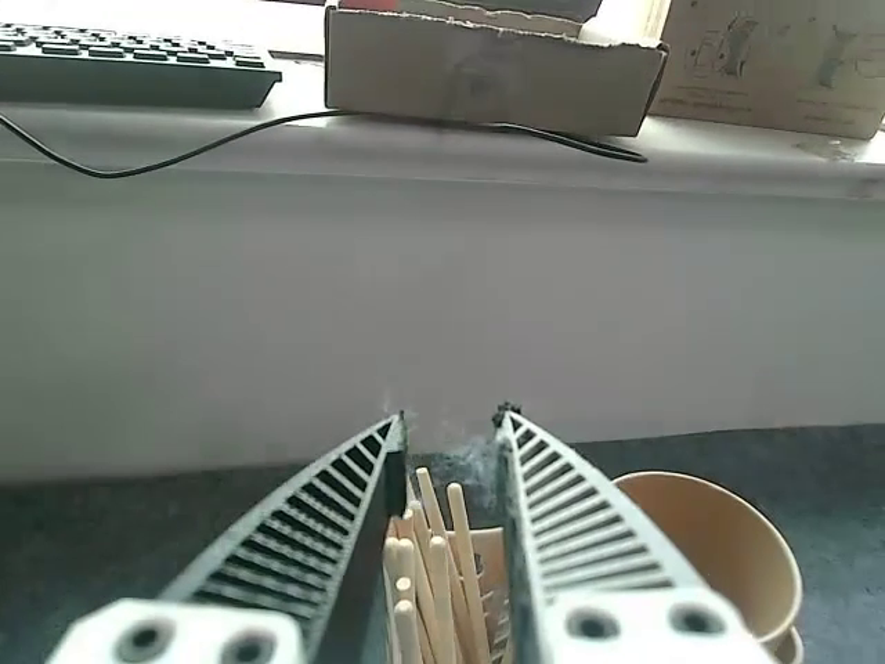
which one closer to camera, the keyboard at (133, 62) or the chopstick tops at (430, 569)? chopstick tops
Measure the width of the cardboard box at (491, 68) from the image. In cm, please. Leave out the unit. 4.9
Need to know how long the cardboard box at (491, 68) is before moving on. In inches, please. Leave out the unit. 7.1
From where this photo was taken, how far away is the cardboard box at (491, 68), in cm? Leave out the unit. 33.2
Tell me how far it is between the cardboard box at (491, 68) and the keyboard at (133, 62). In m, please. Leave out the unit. 0.179
